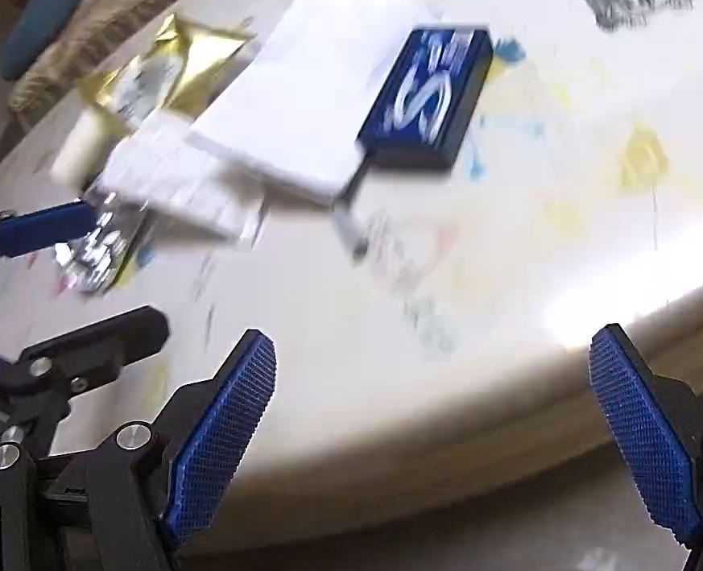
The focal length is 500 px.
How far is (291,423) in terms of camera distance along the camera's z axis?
223 mm

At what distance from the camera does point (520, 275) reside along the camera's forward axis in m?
0.196

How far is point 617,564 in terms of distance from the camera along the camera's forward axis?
45.8 cm

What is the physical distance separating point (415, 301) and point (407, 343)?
0.064 feet

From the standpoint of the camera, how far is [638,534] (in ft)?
1.507

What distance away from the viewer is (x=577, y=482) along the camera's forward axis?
52.5cm

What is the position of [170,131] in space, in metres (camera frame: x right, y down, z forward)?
(-0.129, -0.101, 0.316)

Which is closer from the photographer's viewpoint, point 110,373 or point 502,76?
point 110,373

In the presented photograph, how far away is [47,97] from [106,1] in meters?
0.372

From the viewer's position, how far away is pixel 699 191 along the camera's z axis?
16.6 cm

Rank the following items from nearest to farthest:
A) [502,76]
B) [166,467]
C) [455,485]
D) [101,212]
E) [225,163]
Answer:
[166,467], [502,76], [225,163], [101,212], [455,485]

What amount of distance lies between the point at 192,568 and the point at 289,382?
74.1 centimetres

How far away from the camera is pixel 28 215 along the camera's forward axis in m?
0.199

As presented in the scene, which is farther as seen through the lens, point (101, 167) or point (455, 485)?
point (455, 485)

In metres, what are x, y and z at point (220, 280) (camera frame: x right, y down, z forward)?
(-0.078, -0.001, 0.288)

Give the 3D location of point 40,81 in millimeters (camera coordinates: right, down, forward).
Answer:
(-1020, -579, 1247)

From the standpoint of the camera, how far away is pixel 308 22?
293 millimetres

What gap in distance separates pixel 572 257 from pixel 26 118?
174.6cm

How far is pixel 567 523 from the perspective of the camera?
1.676 feet

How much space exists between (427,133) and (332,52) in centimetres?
10.7

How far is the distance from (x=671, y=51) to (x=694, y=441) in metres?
0.226

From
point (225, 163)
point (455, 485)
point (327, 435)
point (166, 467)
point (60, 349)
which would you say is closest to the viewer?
point (166, 467)
